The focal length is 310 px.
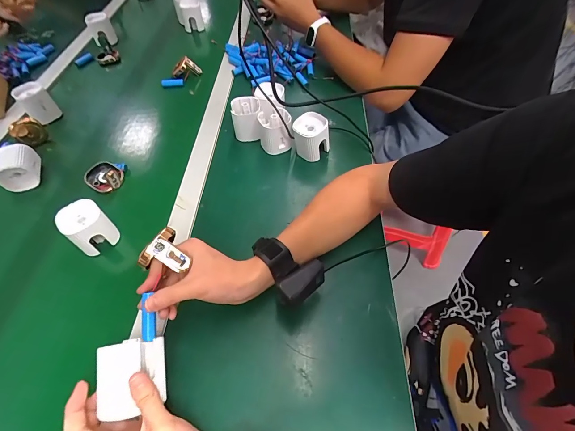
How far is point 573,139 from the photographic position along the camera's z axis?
0.682 feet

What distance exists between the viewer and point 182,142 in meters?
1.199

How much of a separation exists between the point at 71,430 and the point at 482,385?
360mm

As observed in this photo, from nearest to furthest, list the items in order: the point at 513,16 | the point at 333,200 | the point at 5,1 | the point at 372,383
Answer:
the point at 372,383, the point at 333,200, the point at 513,16, the point at 5,1

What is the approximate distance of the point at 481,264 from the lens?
0.306m

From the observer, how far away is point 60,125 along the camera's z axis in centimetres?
69.9

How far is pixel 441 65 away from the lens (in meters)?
0.638

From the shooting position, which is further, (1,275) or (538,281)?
(1,275)

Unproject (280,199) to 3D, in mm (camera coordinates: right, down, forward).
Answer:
(-12, -27, 521)

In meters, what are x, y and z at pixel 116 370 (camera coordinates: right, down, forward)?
(-0.159, 0.144, 0.285)

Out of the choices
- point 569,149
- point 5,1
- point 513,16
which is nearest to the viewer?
point 569,149

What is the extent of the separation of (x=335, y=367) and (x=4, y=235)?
580mm

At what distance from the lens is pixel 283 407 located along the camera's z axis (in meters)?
0.348

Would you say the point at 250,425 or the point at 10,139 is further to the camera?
the point at 10,139

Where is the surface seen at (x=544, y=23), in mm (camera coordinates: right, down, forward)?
(500, -373, 597)

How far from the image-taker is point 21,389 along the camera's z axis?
20.25 inches

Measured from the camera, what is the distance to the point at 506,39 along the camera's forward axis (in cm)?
61.7

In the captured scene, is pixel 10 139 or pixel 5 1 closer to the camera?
pixel 10 139

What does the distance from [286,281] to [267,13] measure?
34.04 inches

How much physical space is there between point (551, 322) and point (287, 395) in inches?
10.53

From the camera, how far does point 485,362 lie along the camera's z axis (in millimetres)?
272

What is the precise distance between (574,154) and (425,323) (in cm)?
34.6

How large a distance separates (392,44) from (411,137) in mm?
252
